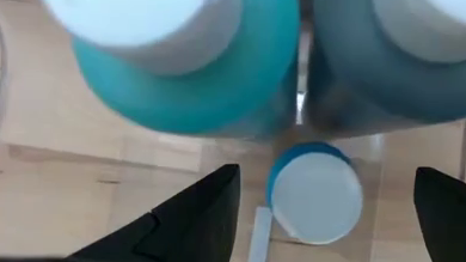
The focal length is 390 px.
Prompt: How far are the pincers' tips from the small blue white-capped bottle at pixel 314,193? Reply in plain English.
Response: The small blue white-capped bottle at pixel 314,193 is 0.7 cm away.

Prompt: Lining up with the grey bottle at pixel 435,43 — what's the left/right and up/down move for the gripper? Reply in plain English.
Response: Adjust 1.4 cm to the right and 4.4 cm up.

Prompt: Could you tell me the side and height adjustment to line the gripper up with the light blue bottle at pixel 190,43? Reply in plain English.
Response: Jog 2.6 cm to the left and 4.5 cm up.

